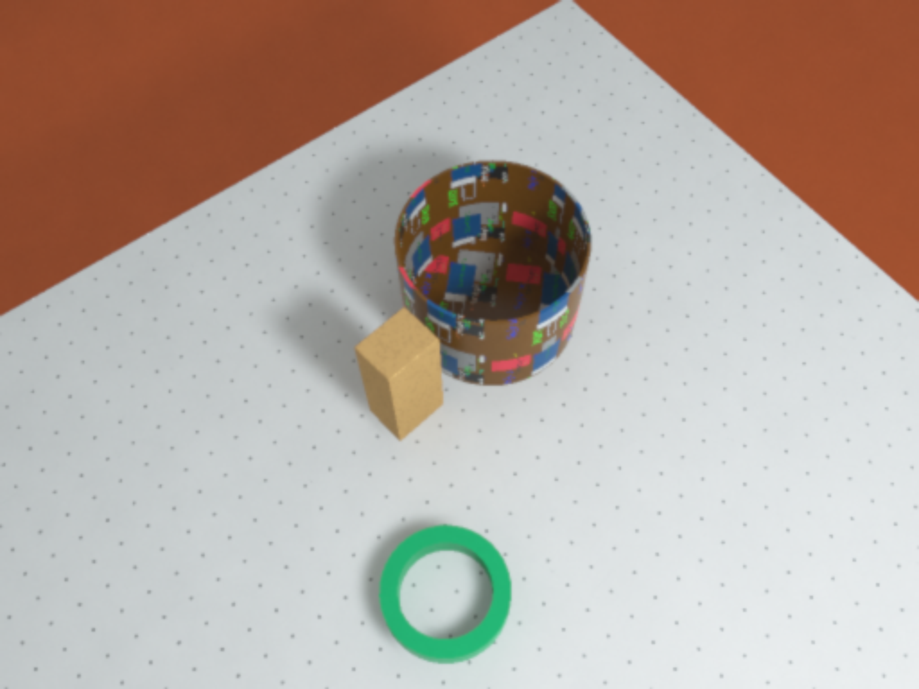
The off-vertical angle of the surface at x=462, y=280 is 90 degrees.
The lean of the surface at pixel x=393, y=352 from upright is 90 degrees.
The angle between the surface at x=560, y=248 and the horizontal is 89 degrees.
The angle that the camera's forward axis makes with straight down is 28 degrees.
